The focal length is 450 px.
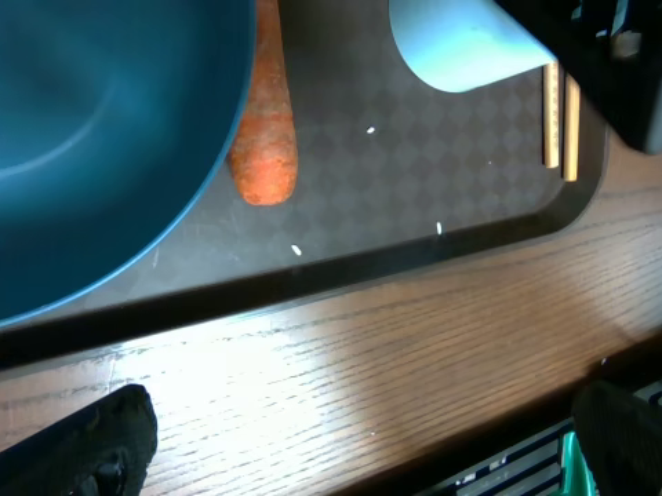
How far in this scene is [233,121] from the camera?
0.486 feet

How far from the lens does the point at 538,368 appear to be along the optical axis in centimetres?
30.9

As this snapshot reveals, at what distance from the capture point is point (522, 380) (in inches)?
12.05

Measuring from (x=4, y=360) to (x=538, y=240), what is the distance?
27.2 centimetres

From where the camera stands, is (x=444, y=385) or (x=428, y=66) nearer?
(x=428, y=66)

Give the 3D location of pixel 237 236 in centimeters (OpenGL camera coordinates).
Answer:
(-4.2, 0.5, -21.0)

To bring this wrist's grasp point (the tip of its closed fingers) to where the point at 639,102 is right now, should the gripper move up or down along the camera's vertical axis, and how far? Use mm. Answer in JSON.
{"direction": "up", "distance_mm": 70}

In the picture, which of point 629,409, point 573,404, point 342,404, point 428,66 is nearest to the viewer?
point 629,409

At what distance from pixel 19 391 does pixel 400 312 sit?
0.603 feet

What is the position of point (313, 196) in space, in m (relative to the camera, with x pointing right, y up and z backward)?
(-0.008, 0.025, -0.218)

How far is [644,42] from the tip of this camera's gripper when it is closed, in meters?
0.11

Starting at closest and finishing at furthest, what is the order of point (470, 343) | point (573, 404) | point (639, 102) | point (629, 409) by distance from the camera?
point (629, 409), point (639, 102), point (470, 343), point (573, 404)

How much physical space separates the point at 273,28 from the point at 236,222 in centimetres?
8.4

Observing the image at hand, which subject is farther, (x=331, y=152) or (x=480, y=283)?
(x=480, y=283)

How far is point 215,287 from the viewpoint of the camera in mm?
213

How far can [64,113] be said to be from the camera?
0.18 metres

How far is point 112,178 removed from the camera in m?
0.18

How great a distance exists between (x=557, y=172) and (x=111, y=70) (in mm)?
243

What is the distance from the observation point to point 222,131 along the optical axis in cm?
15.1

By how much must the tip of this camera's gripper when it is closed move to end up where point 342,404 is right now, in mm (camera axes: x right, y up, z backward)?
(1, -56, -163)

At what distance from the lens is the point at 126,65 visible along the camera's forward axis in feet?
0.58

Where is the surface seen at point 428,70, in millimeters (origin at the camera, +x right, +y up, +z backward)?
(47, 85, -213)

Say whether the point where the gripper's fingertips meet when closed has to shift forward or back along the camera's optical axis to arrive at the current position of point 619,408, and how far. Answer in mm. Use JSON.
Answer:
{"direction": "back", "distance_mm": 19}

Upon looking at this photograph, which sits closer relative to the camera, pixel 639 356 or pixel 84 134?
pixel 84 134

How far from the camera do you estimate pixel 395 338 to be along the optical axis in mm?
260

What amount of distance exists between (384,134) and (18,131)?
0.15 m

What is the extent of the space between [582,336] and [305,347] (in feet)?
0.71
